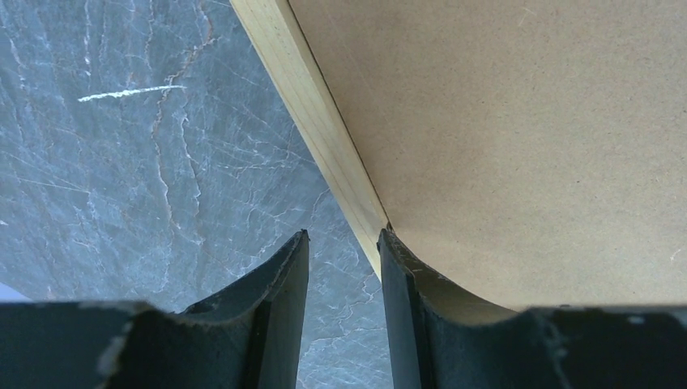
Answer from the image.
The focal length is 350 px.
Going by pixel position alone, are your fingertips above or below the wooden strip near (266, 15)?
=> below
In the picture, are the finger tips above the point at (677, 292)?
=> yes
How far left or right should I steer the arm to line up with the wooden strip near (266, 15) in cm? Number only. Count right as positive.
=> -2.5
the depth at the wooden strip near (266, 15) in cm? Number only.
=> 11.4
